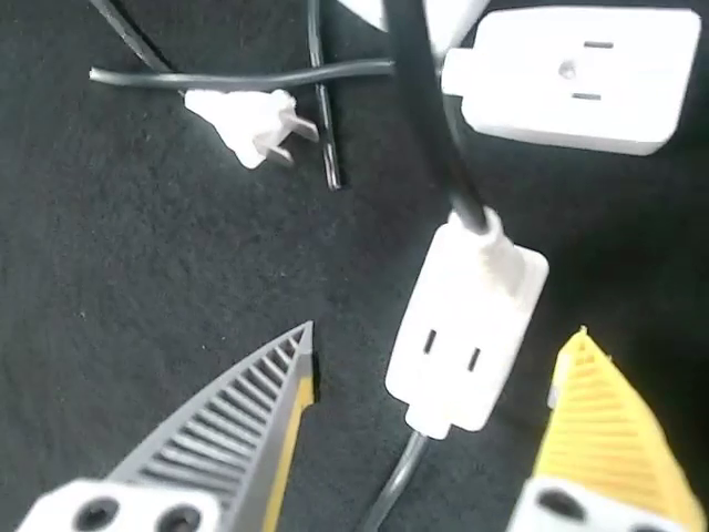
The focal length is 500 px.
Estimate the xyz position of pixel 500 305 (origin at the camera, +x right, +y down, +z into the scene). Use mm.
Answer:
(31, 8, 108)

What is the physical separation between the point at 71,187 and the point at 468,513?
14.7 centimetres

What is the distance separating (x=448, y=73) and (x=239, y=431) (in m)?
0.087

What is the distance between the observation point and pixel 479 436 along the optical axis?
0.121 meters

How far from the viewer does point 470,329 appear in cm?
11.0

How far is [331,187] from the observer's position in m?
0.130

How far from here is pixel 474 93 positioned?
0.110 m

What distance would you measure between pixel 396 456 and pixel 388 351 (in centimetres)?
2.7

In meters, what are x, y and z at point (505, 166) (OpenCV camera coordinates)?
(0.036, -0.023, 0.117)

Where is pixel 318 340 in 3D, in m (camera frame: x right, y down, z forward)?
(-0.009, 0.020, 0.133)

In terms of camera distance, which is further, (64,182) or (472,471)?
(64,182)

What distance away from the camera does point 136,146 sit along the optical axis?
148mm

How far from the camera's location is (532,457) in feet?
0.385

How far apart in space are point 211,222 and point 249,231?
12 millimetres

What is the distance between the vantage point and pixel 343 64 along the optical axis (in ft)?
0.412

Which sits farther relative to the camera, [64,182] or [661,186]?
[64,182]

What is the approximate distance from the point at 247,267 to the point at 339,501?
0.067 meters

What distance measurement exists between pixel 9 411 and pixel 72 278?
2.11 inches

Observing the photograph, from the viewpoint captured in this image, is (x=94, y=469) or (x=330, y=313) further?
(x=94, y=469)

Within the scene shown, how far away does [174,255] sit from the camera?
0.146 metres

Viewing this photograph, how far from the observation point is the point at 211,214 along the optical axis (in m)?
0.141

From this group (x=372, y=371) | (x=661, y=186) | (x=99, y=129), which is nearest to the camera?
(x=661, y=186)

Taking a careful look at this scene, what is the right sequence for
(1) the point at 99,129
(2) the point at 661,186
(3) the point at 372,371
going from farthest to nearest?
(1) the point at 99,129 > (3) the point at 372,371 > (2) the point at 661,186
